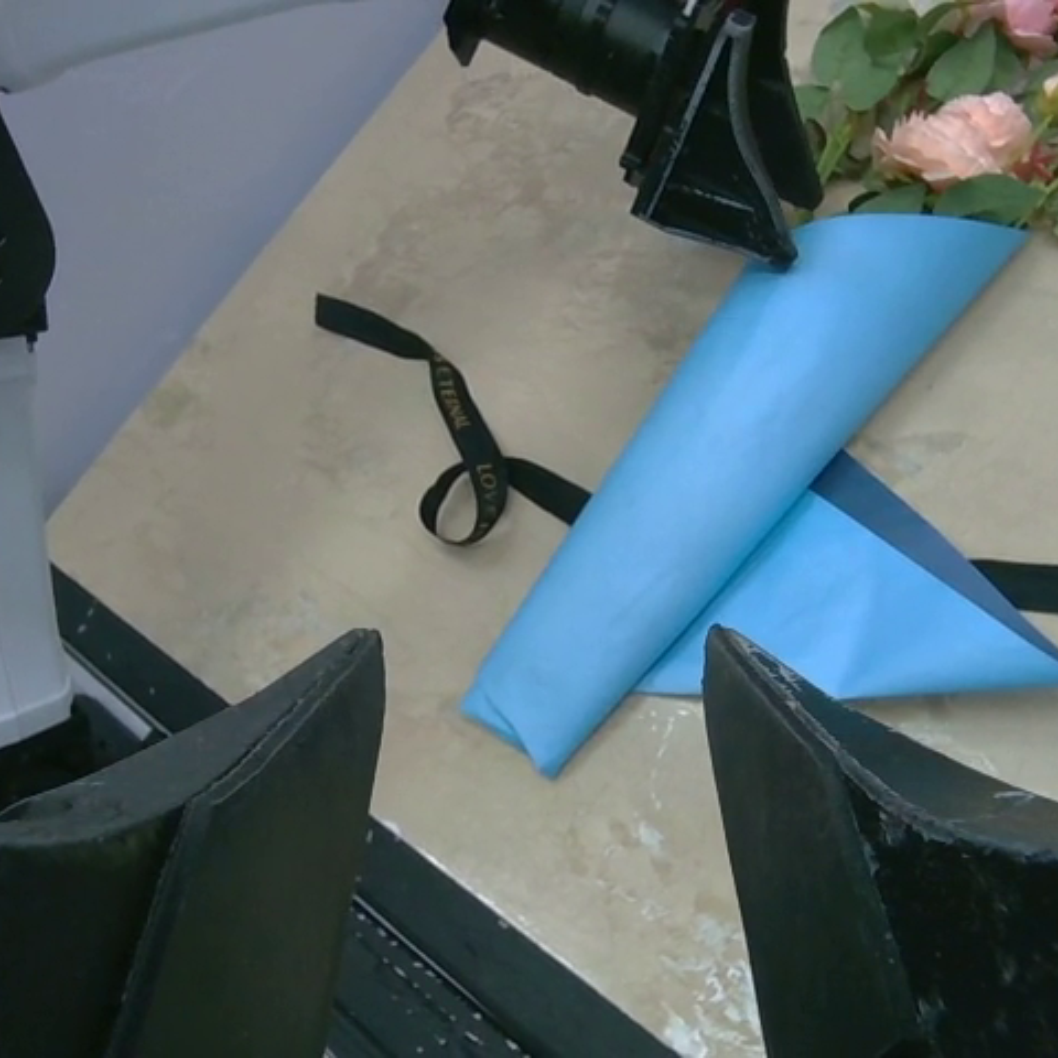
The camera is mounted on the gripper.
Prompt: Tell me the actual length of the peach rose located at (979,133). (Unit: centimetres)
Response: 8.5 centimetres

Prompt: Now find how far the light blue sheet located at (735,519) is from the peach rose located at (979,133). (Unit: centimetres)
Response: 24.5 centimetres

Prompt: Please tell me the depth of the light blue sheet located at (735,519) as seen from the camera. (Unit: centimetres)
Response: 44.1 centimetres

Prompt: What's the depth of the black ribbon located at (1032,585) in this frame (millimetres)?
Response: 411 millimetres

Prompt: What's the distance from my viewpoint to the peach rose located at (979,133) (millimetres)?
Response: 454 millimetres

